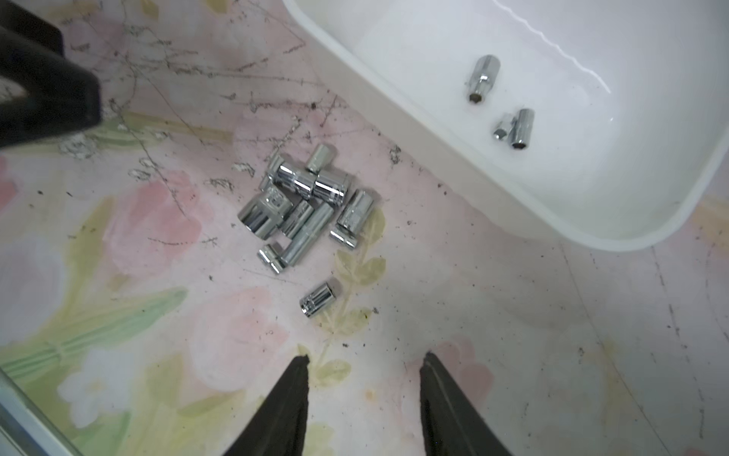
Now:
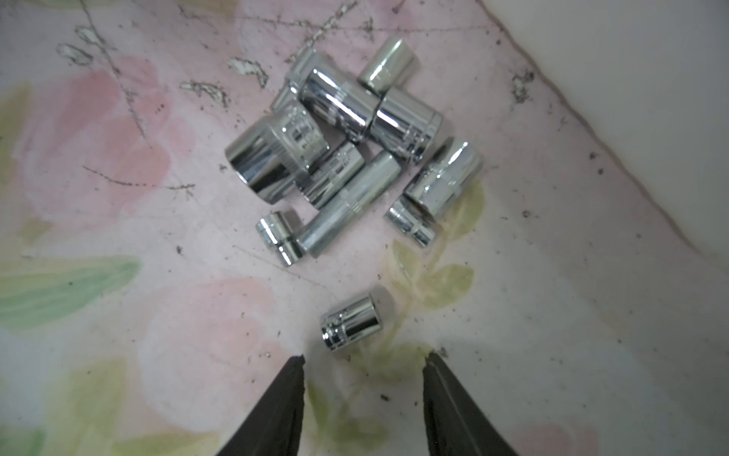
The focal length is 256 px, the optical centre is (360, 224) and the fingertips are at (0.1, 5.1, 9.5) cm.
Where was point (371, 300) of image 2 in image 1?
[327, 286]
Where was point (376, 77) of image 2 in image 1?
[313, 165]
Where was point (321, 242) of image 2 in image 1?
[295, 257]
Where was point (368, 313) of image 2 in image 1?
[326, 291]
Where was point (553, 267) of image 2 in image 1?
[429, 250]
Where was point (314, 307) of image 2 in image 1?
[296, 297]
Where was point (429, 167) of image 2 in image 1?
[347, 206]
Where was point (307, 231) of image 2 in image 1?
[286, 252]
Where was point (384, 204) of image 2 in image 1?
[328, 230]
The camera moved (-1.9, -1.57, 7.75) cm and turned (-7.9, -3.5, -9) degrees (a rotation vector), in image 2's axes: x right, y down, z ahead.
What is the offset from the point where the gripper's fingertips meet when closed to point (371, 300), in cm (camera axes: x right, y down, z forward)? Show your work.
Same point in image 1: (327, 286)
Lens distortion: small
Corrected for the turn = (327, 286) rotated by (7.9, 3.5, 9) degrees = (337, 245)
Parallax in y = 245 - 300 = -55 px
Pixels from centre = 245 - 224 = 21 px
Depth = (focal length · move down - pixels from centre · move ahead) / parallax = (256 · (-1.57) - 21 · 7.75) / (-55) = (-401.92 - 162.75) / (-55) = -564.67 / (-55) = 10.3 cm
Right of the camera ≈ 0.4 cm
Down from the camera ≈ 2.9 cm
Offset = (right, down, depth) - fingertips = (0.4, 2.9, 10.3) - (0.1, 5.1, 9.5) = (0.3, -2.2, 0.8) cm
Between the fingers? no
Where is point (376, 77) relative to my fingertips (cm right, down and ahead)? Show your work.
Same point in image 1: (313, 165)
Lens distortion: small
Corrected for the turn = (313, 165) rotated by (7.9, 3.5, 9) degrees = (340, 121)
Parallax in y = 121 - 77 = 44 px
Pixels from centre = 121 - 224 = -103 px
Depth = (focal length · move down - pixels from centre · move ahead) / parallax = (256 · (-1.57) - (-103) · 7.75) / 44 = (-401.92 - (-798.25)) / 44 = 396.33 / 44 = 9.0 cm
Right of the camera ≈ 0.6 cm
Down from the camera ≈ -4.8 cm
Offset = (right, down, depth) - fingertips = (0.6, -4.8, 9.0) - (0.1, 5.1, 9.5) = (0.5, -9.9, -0.5) cm
Between the fingers? no
